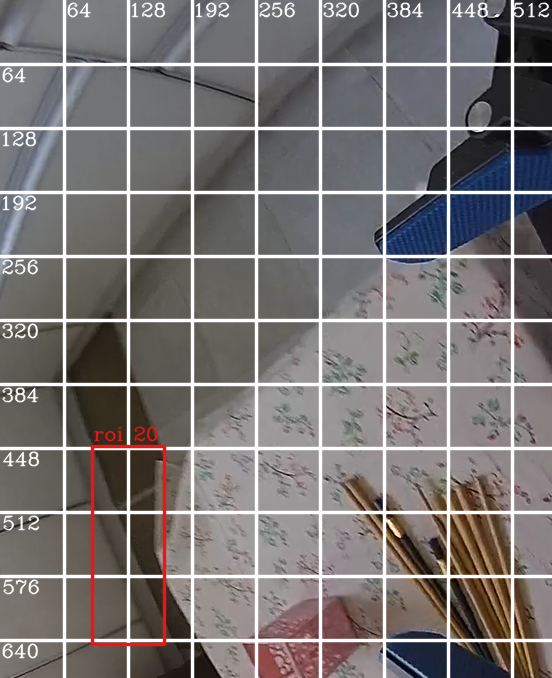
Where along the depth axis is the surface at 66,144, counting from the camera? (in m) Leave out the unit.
0.59
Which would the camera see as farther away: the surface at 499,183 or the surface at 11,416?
surface at 11,416
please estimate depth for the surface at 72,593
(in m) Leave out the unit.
1.09
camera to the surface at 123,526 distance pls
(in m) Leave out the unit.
1.33
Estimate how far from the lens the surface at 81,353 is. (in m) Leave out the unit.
1.38
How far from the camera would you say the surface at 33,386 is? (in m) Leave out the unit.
1.34
